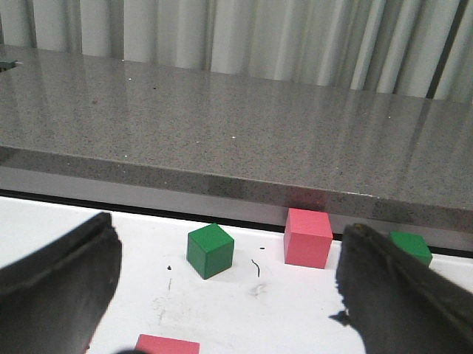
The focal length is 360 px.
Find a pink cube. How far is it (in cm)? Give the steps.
Position in the image: (307, 234)
Opposite edges: (304, 266), (311, 211)
Size in pixels = sqrt((311 - 304)^2 + (266 - 211)^2) = 55 px
Physical size: about 8.2 cm
Distance from the camera = focal length * physical size / size in pixels = 360 * 8.2 / 55 = 53.7 cm
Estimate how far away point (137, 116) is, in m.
0.752
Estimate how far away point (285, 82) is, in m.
1.098
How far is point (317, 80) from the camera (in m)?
1.116
